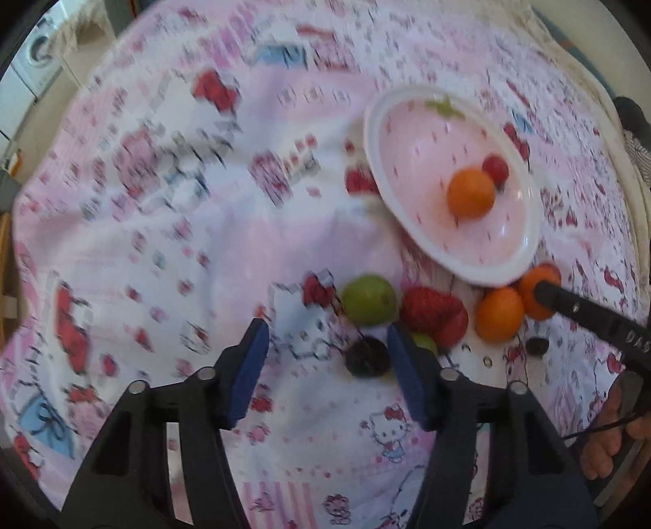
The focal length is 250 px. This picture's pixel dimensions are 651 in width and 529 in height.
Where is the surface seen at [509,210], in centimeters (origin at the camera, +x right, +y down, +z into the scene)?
(18.7, -5.1, 20.4)

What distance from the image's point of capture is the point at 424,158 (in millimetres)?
199

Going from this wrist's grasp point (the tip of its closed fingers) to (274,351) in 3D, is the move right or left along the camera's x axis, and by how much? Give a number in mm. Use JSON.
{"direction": "left", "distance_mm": 30}

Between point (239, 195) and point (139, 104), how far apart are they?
0.131 m

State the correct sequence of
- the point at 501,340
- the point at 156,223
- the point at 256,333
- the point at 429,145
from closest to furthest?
the point at 256,333 < the point at 156,223 < the point at 501,340 < the point at 429,145

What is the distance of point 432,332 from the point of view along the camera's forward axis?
148 mm

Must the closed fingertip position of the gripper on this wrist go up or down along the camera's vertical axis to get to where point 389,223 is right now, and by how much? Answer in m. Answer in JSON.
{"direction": "up", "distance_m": 0.060}

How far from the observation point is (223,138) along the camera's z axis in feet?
0.500

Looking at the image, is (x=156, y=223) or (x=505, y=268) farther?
(x=505, y=268)

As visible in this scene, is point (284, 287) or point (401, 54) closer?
point (284, 287)

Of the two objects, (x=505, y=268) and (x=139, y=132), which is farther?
(x=505, y=268)

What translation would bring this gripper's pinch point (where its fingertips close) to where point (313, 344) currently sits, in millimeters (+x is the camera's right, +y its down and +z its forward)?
(-8, 15, 13)

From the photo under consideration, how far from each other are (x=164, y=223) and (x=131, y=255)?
0.029 meters

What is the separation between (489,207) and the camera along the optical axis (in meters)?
0.164

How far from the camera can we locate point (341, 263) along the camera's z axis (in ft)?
0.497

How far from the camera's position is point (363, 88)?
181 millimetres

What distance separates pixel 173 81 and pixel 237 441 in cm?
26.9

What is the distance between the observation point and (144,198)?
13.4 cm

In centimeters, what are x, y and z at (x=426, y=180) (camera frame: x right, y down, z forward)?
(8.4, -6.8, 19.4)

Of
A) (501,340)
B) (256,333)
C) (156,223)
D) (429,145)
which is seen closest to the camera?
(256,333)

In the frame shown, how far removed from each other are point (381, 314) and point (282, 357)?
0.062m

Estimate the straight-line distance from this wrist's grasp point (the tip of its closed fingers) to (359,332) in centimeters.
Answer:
3.1

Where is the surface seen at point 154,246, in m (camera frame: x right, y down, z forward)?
(-0.100, -0.009, 0.120)

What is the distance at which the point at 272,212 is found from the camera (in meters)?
0.146

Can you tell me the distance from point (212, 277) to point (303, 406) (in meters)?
0.093

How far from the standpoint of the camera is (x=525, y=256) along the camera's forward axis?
17.5 cm

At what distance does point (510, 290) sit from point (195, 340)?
0.217 m
